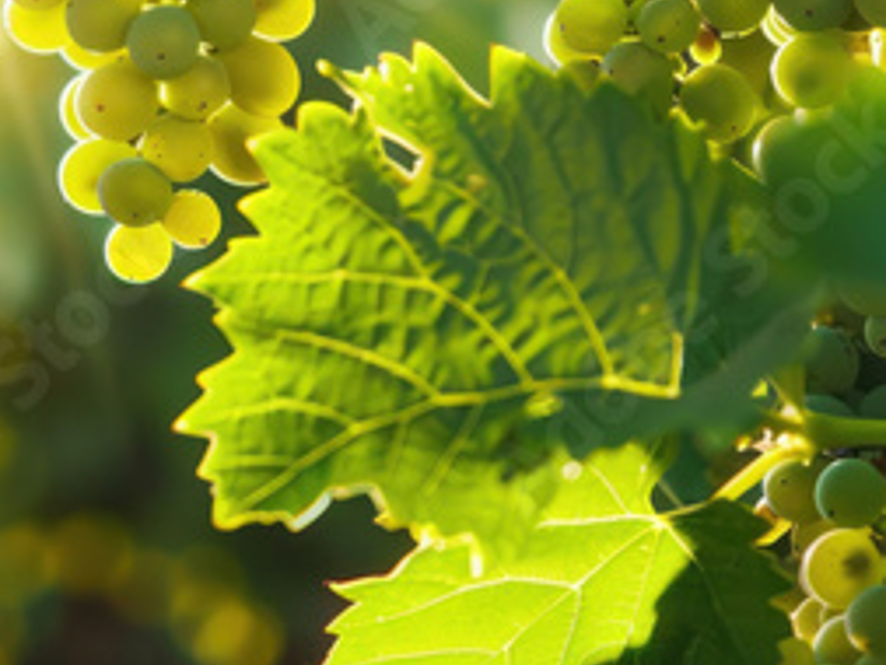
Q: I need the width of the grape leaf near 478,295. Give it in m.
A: 0.10 m
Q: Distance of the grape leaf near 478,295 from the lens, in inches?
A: 20 in
